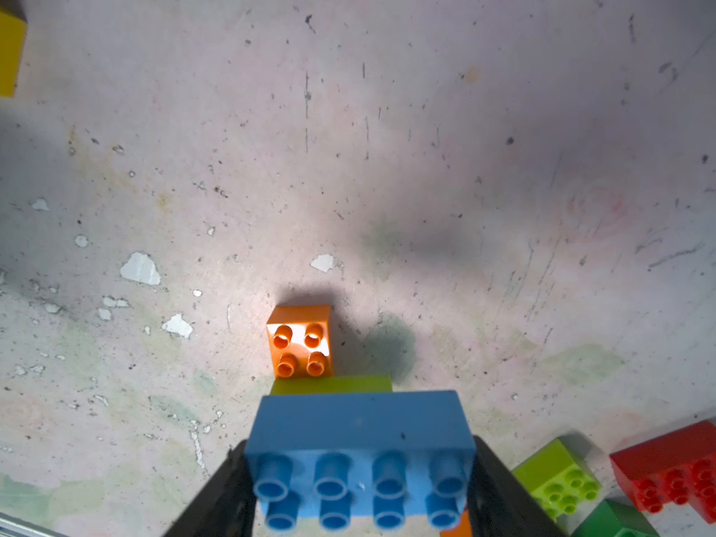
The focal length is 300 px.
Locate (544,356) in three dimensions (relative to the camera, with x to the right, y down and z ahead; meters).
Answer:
(0.114, 0.050, 0.185)

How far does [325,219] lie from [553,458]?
0.207 metres

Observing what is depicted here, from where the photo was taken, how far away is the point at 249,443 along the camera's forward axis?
3.14 inches

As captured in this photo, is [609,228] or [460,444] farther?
[609,228]

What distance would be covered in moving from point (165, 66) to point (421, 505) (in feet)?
0.627

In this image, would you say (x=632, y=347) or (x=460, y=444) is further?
(x=632, y=347)

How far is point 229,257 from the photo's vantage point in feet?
0.543

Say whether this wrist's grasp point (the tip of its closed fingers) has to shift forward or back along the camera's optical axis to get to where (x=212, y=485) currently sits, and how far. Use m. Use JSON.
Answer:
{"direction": "back", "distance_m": 0.021}

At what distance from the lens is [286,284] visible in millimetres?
170

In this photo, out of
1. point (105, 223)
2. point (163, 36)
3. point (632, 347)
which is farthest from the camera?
point (632, 347)

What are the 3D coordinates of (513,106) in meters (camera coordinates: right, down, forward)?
(0.073, -0.071, 0.145)

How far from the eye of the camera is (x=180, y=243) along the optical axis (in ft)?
0.535

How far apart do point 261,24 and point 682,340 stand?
0.916 feet

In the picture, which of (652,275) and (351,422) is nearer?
(351,422)

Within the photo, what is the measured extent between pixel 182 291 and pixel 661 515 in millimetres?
379

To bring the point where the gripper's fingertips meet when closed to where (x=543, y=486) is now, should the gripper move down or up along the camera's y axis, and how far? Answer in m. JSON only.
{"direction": "down", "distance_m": 0.078}

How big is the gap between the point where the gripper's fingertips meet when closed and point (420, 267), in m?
0.098

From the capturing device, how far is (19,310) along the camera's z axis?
0.570ft

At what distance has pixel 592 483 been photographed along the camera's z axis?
0.633ft

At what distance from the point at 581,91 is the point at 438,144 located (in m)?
0.067

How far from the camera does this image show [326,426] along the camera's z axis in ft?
0.270

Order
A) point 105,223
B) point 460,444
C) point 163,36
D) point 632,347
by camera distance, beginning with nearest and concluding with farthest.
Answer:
point 460,444, point 163,36, point 105,223, point 632,347

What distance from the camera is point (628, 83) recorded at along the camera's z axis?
14.3 cm

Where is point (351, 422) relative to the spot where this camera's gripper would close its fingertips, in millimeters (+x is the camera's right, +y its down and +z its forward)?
(-1, -13, -11)

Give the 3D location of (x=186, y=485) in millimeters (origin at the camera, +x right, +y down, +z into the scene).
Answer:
(-127, 150, 217)

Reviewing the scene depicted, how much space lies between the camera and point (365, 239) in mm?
163

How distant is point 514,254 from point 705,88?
4.12 inches
